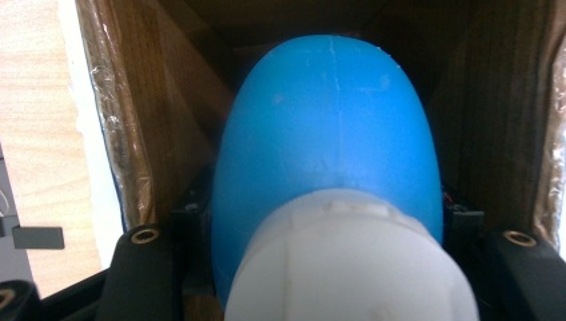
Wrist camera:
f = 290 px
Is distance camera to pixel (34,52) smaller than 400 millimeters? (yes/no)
Yes
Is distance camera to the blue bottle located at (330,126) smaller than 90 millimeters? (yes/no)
Yes
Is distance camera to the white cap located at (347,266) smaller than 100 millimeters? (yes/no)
Yes
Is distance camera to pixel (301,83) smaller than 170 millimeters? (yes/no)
Yes
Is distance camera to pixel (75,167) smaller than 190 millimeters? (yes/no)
No
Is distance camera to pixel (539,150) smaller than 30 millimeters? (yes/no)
No
